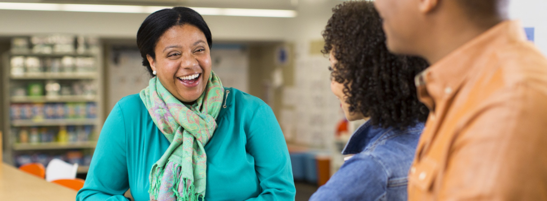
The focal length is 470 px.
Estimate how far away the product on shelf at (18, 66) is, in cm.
697.7
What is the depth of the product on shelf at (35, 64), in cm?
703.1
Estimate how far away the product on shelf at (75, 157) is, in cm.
738.3
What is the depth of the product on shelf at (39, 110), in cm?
714.8
